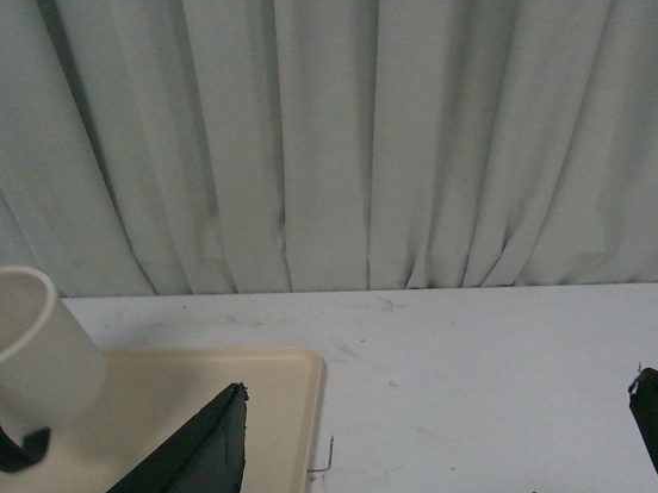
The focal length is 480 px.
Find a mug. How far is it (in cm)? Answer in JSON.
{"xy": [36, 359], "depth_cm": 28.8}
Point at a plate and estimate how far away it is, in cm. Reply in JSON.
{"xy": [280, 399], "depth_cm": 46.1}
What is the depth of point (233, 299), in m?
0.611
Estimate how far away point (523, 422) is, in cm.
43.8
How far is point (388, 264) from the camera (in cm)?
59.1
